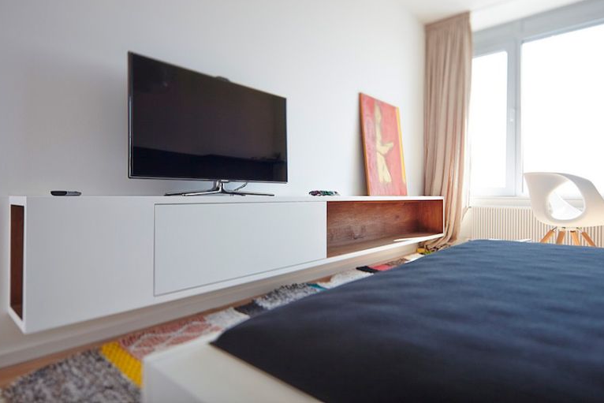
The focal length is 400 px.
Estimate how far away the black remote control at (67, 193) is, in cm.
142.2
